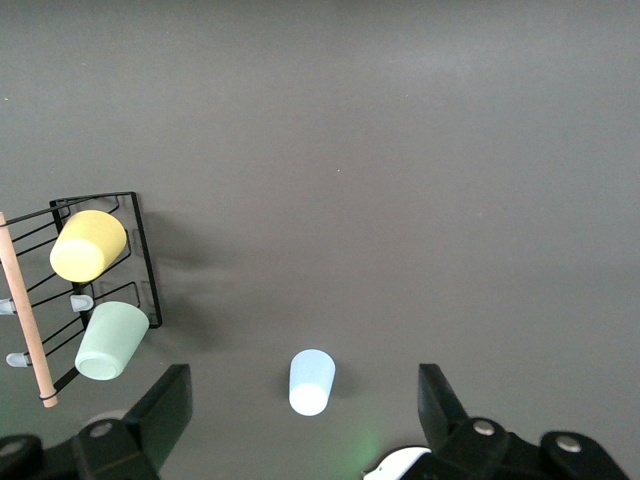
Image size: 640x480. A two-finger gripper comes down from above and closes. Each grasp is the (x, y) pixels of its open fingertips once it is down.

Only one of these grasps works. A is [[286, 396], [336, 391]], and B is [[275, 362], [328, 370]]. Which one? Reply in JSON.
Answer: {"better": "A", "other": "slips"}

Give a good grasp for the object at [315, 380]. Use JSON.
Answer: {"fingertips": [[284, 384], [335, 389]]}

